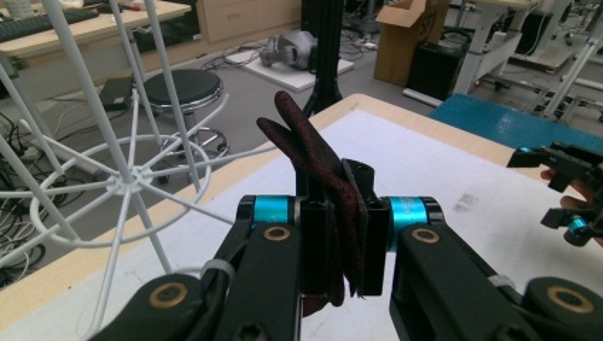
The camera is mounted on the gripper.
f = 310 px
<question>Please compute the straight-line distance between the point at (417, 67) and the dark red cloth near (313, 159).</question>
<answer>2306 mm</answer>
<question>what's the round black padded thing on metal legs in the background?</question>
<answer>It's a stool with a round black seat.</answer>
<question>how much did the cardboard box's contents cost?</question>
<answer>can't tell from the photo</answer>
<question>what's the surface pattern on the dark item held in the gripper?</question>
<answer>dark reddish speckles on black</answer>
